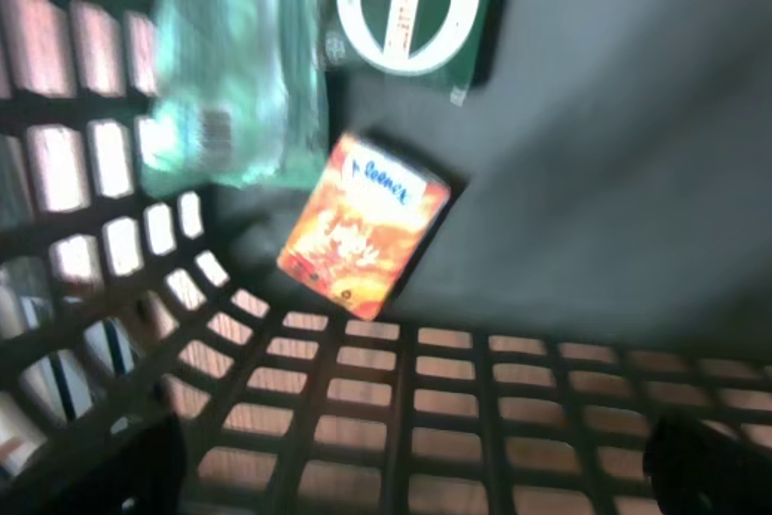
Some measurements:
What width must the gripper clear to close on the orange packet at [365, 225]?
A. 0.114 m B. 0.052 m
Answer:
B. 0.052 m
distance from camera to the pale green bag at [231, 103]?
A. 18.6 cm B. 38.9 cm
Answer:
A. 18.6 cm
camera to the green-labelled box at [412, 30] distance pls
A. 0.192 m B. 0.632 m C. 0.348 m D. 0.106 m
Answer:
A. 0.192 m
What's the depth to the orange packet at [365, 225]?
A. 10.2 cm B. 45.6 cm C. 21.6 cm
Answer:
C. 21.6 cm
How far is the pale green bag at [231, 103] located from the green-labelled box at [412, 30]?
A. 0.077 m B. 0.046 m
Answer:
A. 0.077 m
